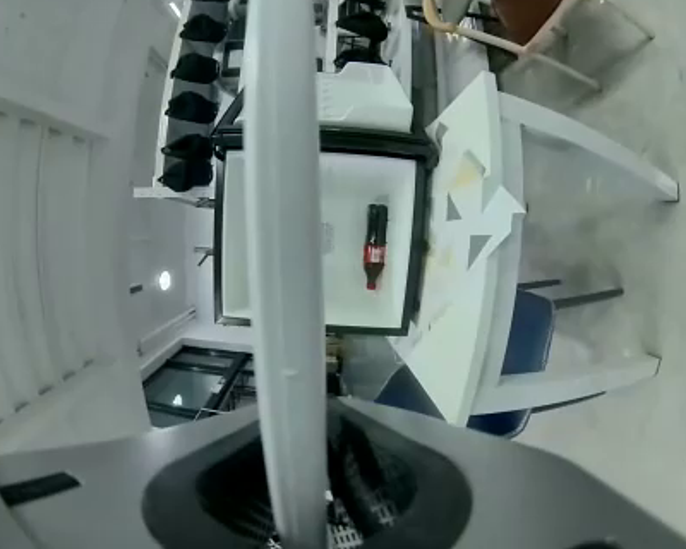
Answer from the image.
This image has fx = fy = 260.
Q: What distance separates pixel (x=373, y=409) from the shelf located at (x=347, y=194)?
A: About 70.3 cm
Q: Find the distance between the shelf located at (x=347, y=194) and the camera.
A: About 73.7 cm
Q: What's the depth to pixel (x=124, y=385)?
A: About 179.1 cm
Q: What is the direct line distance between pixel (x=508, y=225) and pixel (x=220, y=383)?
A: About 565.6 cm
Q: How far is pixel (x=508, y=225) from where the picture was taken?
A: About 32.7 cm
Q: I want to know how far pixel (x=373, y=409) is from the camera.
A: About 9.4 cm
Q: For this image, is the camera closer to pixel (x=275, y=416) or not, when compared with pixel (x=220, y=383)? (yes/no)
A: Yes
